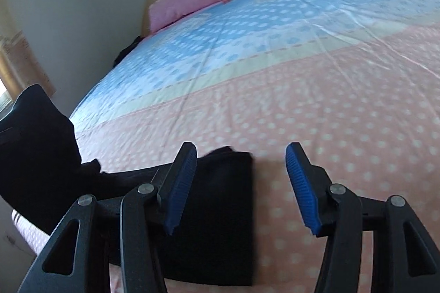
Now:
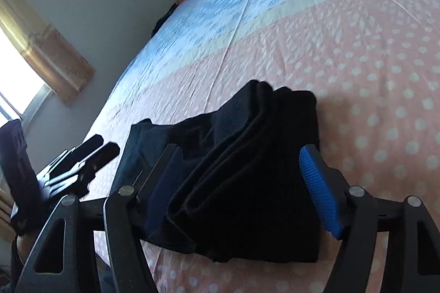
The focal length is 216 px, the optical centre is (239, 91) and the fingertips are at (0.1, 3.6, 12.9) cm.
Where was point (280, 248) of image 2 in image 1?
[222, 273]
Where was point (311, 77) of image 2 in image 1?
[254, 137]
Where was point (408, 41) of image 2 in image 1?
[344, 110]
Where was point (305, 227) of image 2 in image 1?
[242, 258]
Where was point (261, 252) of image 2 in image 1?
[207, 277]
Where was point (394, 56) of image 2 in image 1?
[329, 124]
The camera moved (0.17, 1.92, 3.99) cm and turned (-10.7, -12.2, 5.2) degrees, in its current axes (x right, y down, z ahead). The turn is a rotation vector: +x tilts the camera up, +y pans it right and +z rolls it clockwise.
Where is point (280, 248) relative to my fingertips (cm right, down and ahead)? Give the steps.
In image 1: (222, 273)
Lens distortion: too large to triangulate
Depth by eye ≈ 11.0 cm
Right of the camera ≈ 2.6 cm
Down from the camera ≈ 10.1 cm
From the fingertips = (right, down, depth) - fingertips = (2.6, 10.1, 11.0) - (0.1, 3.6, 12.9) = (2.5, 6.5, -1.9) cm
Between the fingers? no
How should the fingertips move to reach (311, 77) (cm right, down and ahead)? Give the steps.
In image 1: (254, 137)
Lens distortion: too large to triangulate
Depth by eye ≈ 21.7 cm
Right of the camera ≈ 7.6 cm
Down from the camera ≈ -1.5 cm
From the fingertips = (right, down, depth) - fingertips = (7.6, -1.5, 21.7) - (0.1, 3.6, 12.9) = (7.5, -5.1, 8.8) cm
Between the fingers? no
